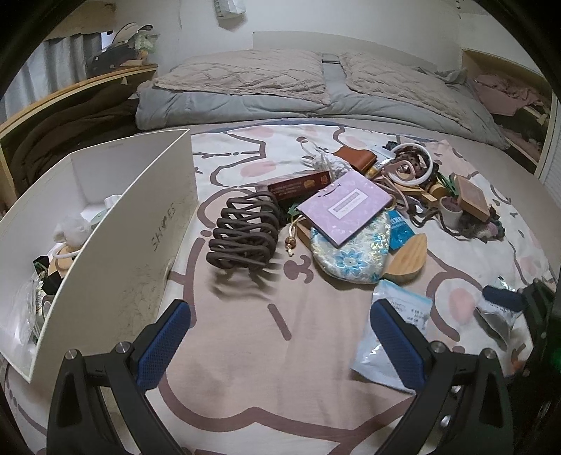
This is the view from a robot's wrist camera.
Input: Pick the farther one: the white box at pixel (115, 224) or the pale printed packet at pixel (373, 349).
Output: The pale printed packet
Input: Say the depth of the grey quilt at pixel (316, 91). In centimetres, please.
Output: 65.7 centimeters
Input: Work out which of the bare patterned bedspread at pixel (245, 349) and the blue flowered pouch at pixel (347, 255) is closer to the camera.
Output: The bare patterned bedspread
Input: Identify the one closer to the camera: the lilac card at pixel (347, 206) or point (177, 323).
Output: Point (177, 323)
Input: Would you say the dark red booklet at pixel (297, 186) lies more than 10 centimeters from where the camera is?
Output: Yes
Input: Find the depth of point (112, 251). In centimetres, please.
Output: 11.2 centimeters
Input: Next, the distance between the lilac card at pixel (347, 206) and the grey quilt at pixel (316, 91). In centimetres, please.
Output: 68.0 centimeters
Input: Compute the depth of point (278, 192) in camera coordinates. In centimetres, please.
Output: 24.9 centimeters
